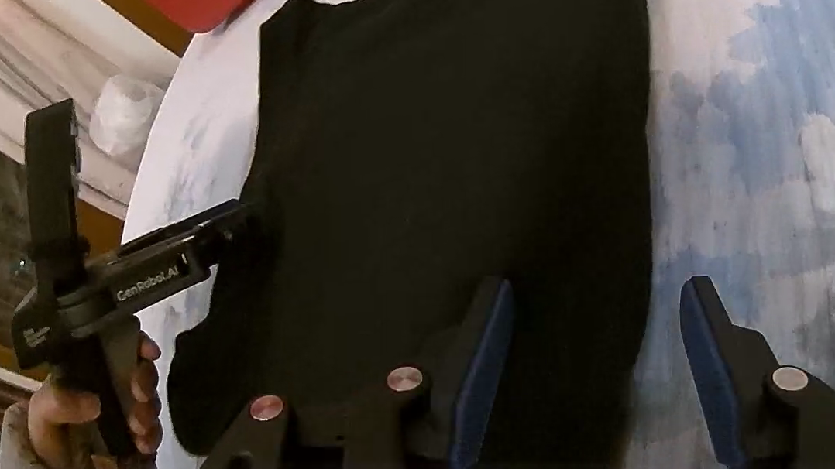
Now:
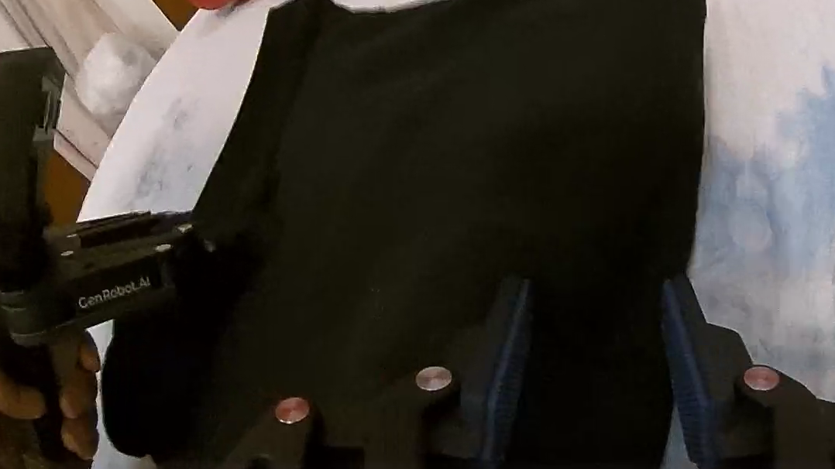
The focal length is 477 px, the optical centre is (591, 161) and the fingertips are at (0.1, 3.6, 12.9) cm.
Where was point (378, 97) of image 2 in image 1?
[365, 78]
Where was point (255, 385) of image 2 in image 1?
[286, 363]
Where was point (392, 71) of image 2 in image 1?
[374, 53]
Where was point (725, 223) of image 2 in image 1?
[691, 144]
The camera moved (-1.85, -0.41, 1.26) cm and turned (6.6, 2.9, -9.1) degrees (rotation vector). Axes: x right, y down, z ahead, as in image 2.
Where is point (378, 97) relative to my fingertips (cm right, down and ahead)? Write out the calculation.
In image 1: (365, 78)
Lens distortion: too large to triangulate
Estimated depth ≈ 19.1 cm
Right of the camera ≈ -9.2 cm
Down from the camera ≈ -2.8 cm
Offset = (right, down, depth) - fingertips = (-9.2, -2.8, 19.1) - (0.1, 3.6, 12.9) = (-9.3, -6.4, 6.2) cm
Between the fingers? no
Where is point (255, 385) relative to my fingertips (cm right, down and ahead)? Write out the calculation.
In image 1: (286, 363)
Lens distortion: too large to triangulate
Estimated depth ≈ 14.1 cm
Right of the camera ≈ -13.5 cm
Down from the camera ≈ 9.0 cm
Offset = (right, down, depth) - fingertips = (-13.5, 9.0, 14.1) - (0.1, 3.6, 12.9) = (-13.6, 5.4, 1.2) cm
Between the fingers? no
